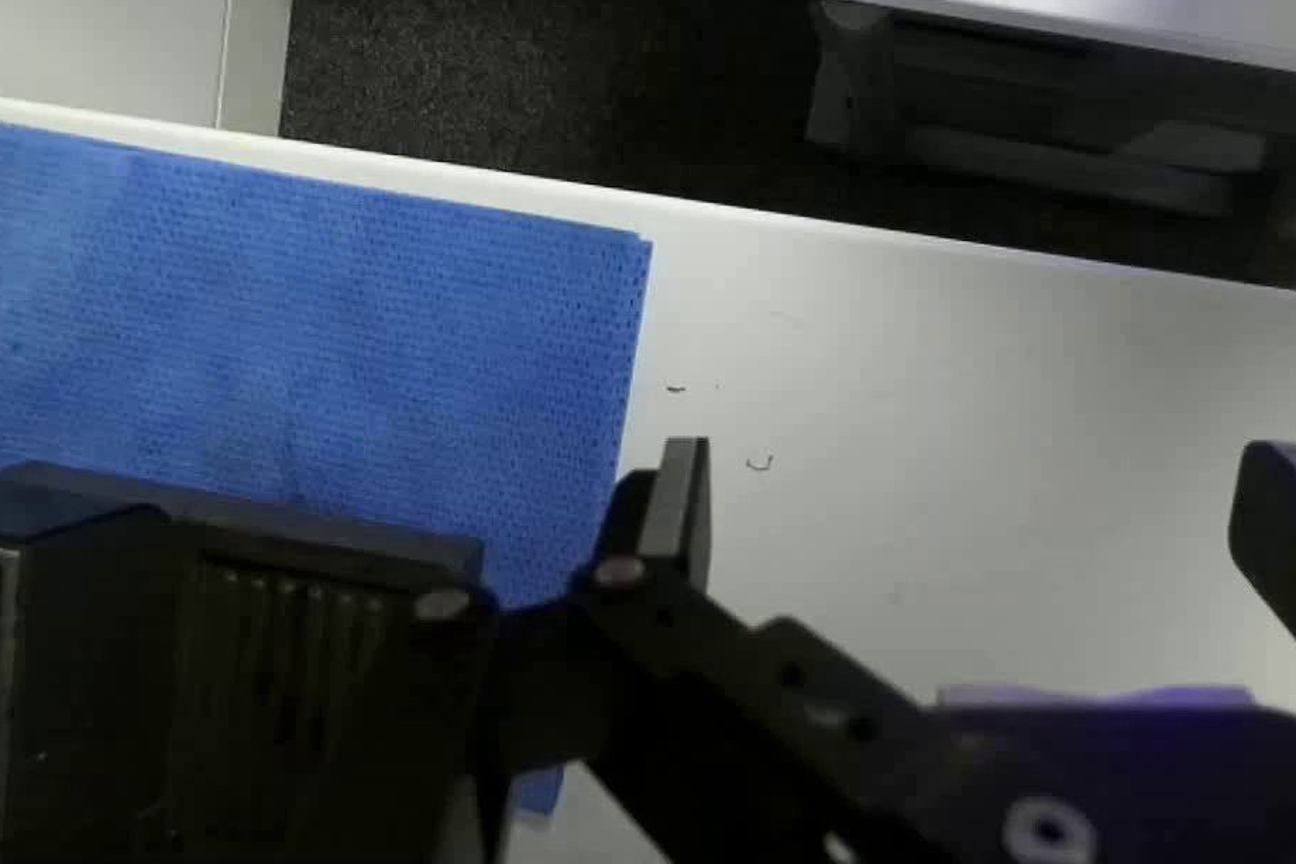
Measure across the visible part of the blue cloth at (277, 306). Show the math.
Real span ≈ 11.5 cm
Edge pixels: (244, 497), (300, 178)
Span in the image = √((300 − 244)² + (497 − 178)²) = 324 px
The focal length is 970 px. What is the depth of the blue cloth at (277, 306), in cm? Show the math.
Depth = focal length × real span ÷ span in the image = 970 × 11.5 ÷ 324 = 34.4 cm
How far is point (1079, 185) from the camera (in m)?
1.14
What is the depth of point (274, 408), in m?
0.34
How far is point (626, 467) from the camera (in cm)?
32.3
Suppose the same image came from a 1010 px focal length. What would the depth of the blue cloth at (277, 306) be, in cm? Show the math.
Depth = focal length × real span ÷ span in the image = 1010 × 11.5 ÷ 324 = 35.8 cm
